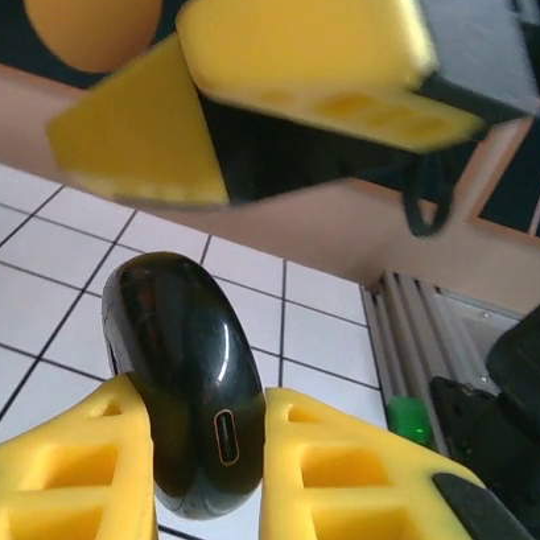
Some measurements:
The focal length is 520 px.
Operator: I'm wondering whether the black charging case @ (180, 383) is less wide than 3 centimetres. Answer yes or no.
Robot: yes
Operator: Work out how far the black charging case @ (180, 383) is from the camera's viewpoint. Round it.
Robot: 8 centimetres
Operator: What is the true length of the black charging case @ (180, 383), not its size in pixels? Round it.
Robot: 4 centimetres
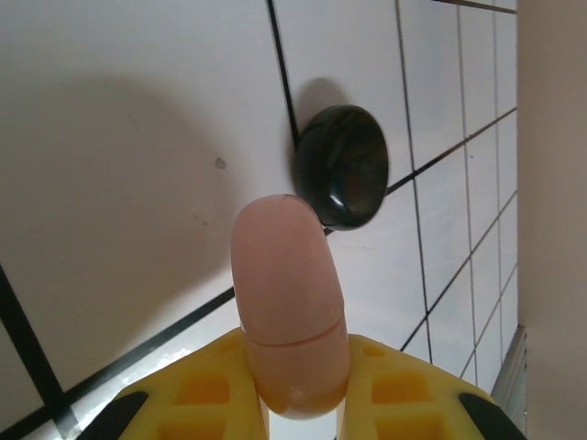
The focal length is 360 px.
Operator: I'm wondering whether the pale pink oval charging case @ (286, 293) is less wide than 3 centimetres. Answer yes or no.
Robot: yes
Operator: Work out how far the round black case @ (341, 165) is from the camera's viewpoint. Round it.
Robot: 13 centimetres
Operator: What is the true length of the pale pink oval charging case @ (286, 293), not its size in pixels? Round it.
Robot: 4 centimetres
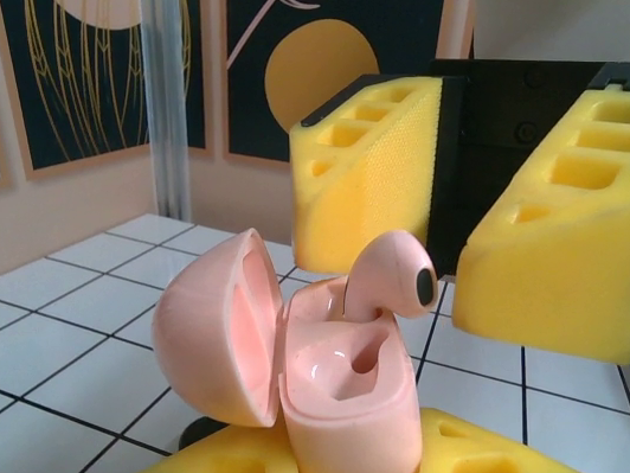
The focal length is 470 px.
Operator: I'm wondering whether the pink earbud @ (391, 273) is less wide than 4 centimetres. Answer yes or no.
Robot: yes
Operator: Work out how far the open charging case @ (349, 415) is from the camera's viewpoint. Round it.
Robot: 6 centimetres
